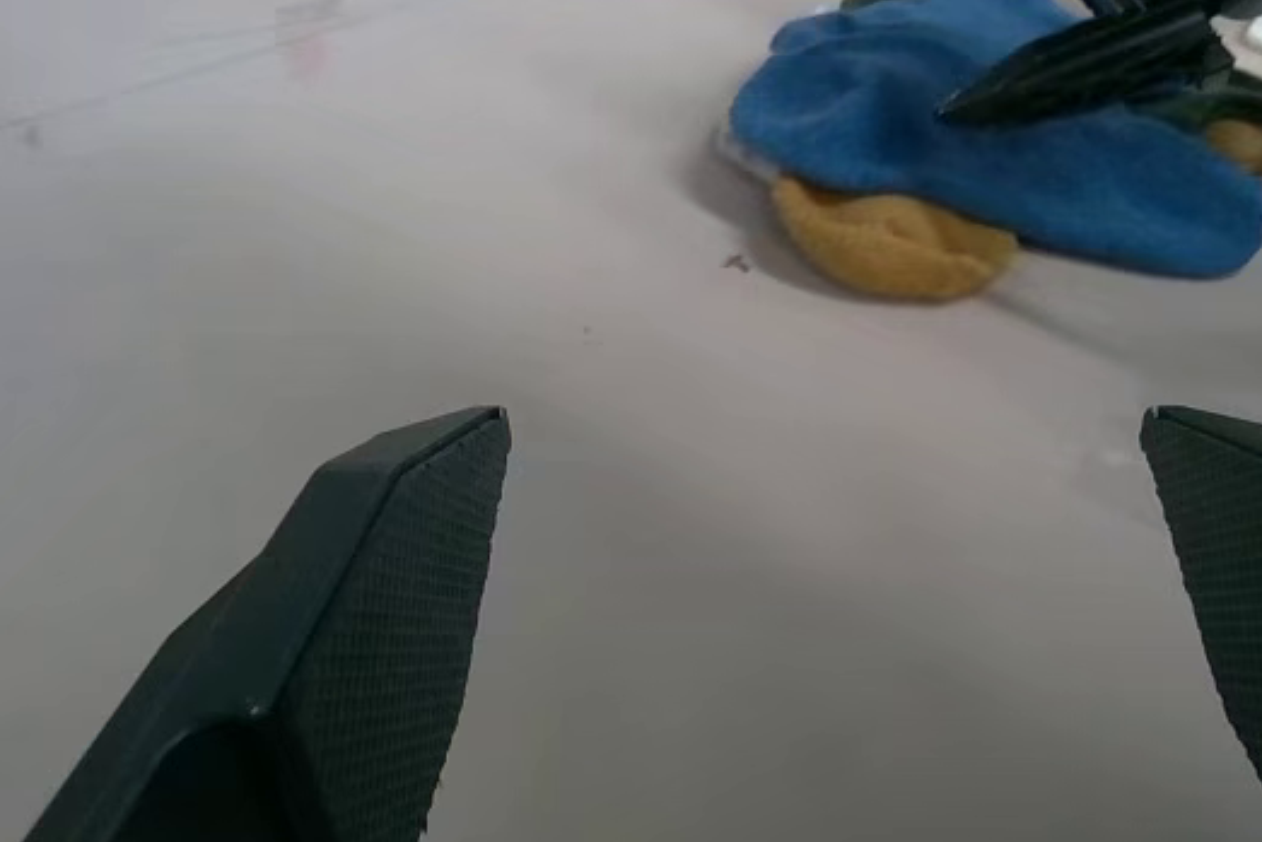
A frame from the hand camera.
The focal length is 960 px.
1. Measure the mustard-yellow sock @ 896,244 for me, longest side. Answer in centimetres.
6.4
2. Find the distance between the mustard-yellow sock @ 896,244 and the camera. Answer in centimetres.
25.2
